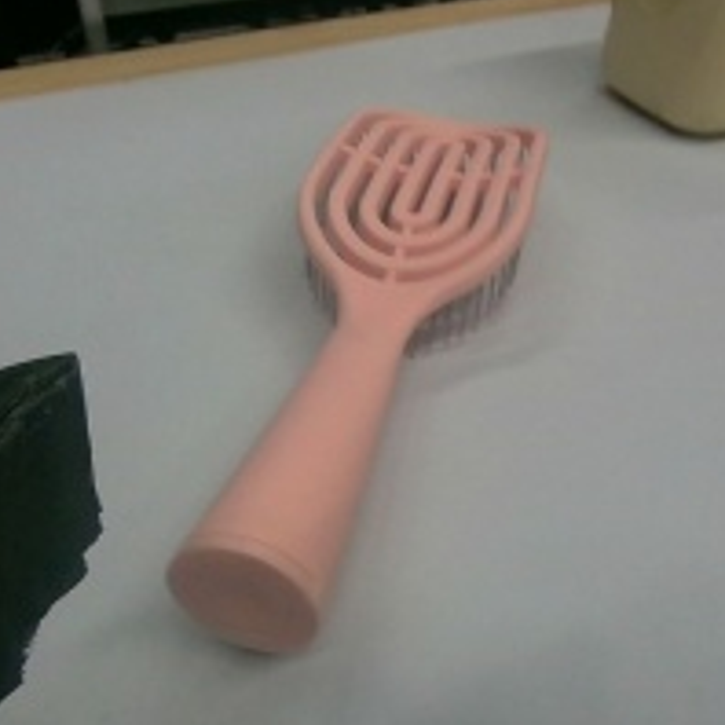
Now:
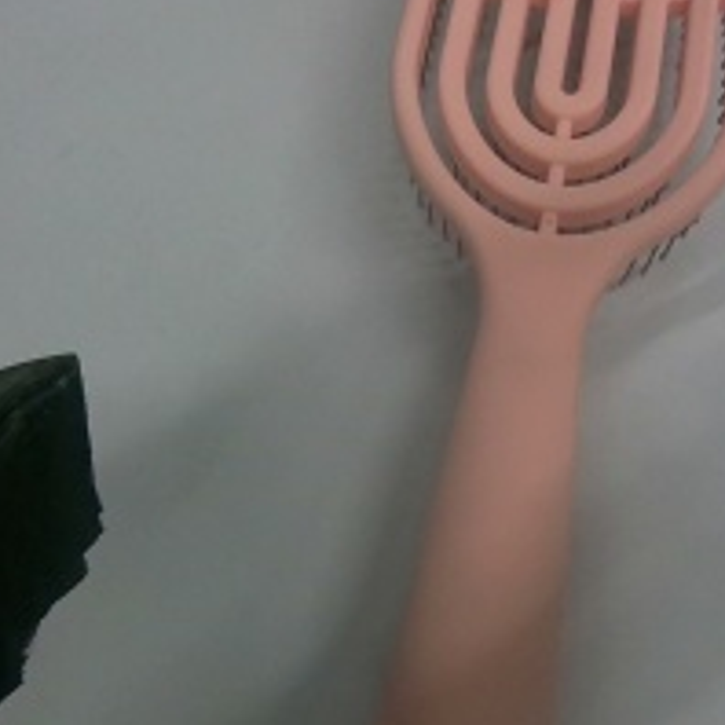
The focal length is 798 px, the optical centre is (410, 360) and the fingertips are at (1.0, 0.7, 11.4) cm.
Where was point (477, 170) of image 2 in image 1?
[349, 248]
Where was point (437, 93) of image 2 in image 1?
[327, 210]
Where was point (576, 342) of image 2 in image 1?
[401, 338]
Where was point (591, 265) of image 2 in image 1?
[416, 298]
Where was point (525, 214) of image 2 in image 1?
[377, 271]
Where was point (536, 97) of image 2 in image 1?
[391, 213]
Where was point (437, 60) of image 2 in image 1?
[329, 194]
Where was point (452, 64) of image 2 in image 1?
[338, 196]
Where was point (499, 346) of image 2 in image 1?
[344, 336]
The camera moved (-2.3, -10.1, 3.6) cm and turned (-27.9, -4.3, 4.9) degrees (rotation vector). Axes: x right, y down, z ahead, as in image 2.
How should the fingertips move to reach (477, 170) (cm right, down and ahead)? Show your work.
Same point in image 1: (349, 248)
Lens distortion: small
With the camera's turn undone = (349, 248) rotated by (27.9, 4.3, -4.9) degrees = (373, -211)
Disparity in y = -211 − 170 = -381 px
Pixels from centre = -211 − 360 = -571 px
Depth = (focal length × move down − pixels from centre × move ahead) / disparity = (798 × (-10.1) − (-571) × 3.6) / (-381) = (-8059.8 − (-2055.6)) / (-381) = -6004.2 / (-381) = 15.8 cm
Right of the camera = (x − centre x) × depth / focal length = (477 − 410) × 15.8 / 798 = 1.3 cm
Down from the camera = (y − centre y) × depth / focal length = (170 − 360) × 15.8 / 798 = -3.8 cm
Offset = (right, down, depth) − fingertips = (1.3, -3.8, 15.8) − (1.0, 0.7, 11.4) = (0.3, -4.5, 4.4) cm
Would the fingertips close on that exact spot? no
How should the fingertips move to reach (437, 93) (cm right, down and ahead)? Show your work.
Same point in image 1: (327, 210)
Lens distortion: small
With the camera's turn undone = (327, 210) rotated by (27.9, 4.3, -4.9) degrees = (340, -264)
Disparity in y = -264 − 93 = -357 px
Pixels from centre = -264 − 360 = -624 px
Depth = (focal length × move down − pixels from centre × move ahead) / disparity = (798 × (-10.1) − (-624) × 3.6) / (-357) = (-8059.8 − (-2246.4)) / (-357) = -5813.4 / (-357) = 16.3 cm
Right of the camera = (x − centre x) × depth / focal length = (437 − 410) × 16.3 / 798 = 0.6 cm
Down from the camera = (y − centre y) × depth / focal length = (93 − 360) × 16.3 / 798 = -5.5 cm
Offset = (right, down, depth) − fingertips = (0.6, -5.5, 16.3) − (1.0, 0.7, 11.4) = (-0.4, -6.2, 4.9) cm
Would the fingertips close on that exact spot? no
